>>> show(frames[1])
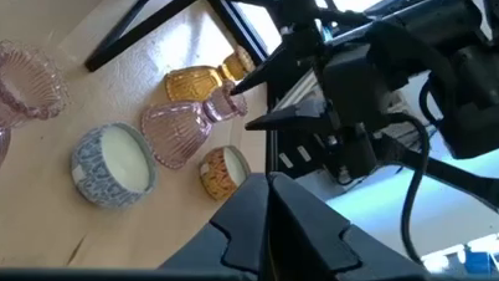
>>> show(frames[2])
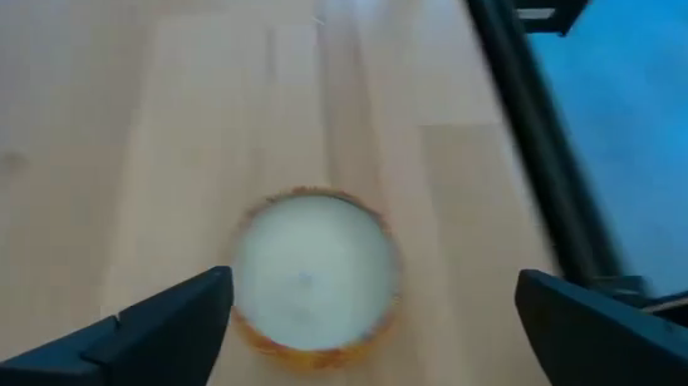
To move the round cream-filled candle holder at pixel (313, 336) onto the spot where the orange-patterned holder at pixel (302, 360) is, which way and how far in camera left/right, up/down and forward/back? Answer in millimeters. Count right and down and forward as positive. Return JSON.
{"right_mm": -4, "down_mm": 8, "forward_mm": 2}
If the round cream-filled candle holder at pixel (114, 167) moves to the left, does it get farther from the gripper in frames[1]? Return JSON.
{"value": true}
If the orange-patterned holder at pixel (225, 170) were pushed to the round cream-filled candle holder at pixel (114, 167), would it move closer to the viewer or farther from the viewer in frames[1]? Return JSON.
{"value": "closer"}
